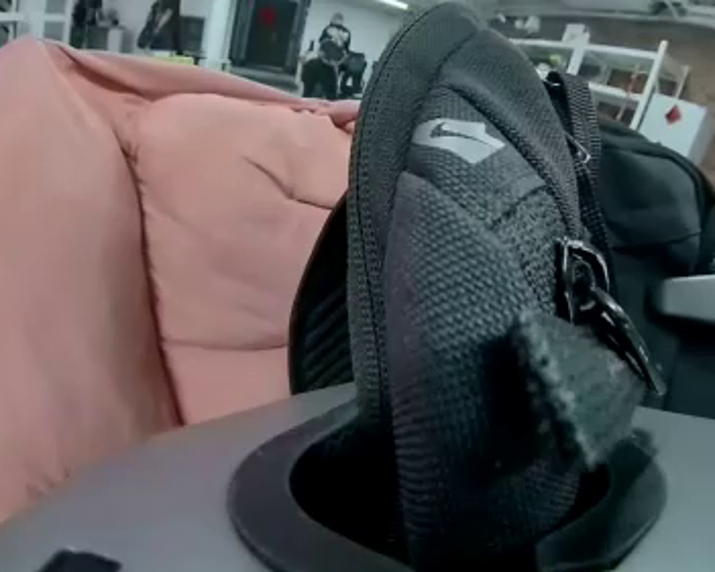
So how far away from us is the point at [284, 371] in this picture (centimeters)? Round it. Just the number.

27

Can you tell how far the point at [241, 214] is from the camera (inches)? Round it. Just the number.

9

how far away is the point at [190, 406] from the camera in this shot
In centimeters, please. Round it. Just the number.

25

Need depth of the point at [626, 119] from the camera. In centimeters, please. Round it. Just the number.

197

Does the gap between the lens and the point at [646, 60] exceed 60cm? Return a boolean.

true

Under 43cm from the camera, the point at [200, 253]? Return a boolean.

true

